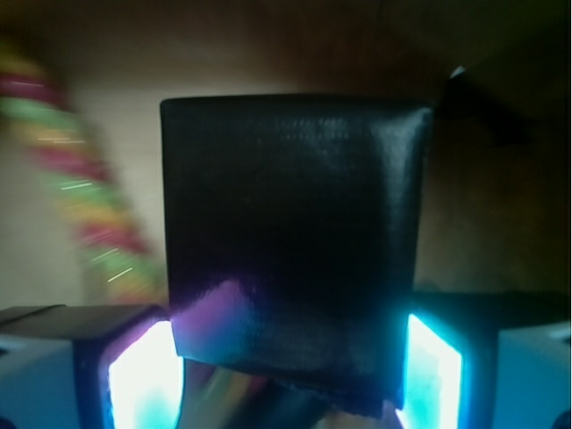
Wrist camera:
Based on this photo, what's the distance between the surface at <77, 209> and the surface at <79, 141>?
about 0.027 m

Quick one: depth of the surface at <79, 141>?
about 0.112 m

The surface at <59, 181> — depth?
about 0.112 m

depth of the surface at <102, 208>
about 0.115 m

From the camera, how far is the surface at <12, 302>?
about 0.109 m

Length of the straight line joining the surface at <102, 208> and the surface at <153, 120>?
about 0.041 m

